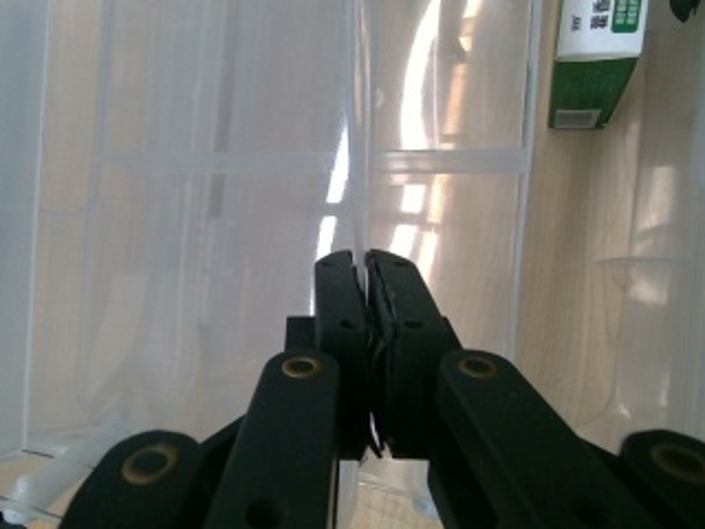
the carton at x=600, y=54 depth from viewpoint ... 17.9 cm
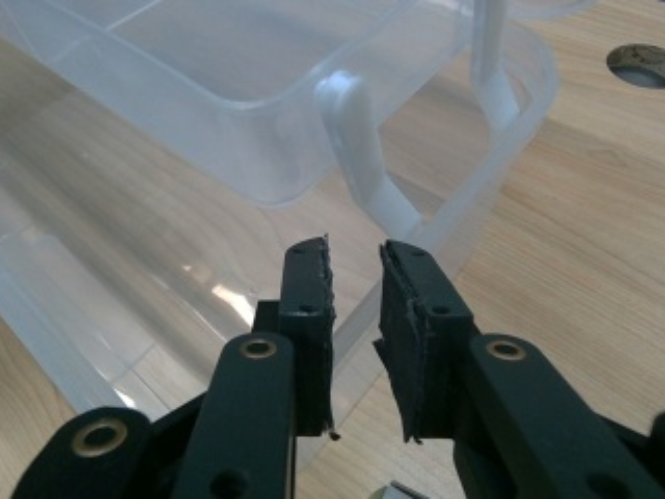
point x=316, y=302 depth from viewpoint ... 8.1 cm
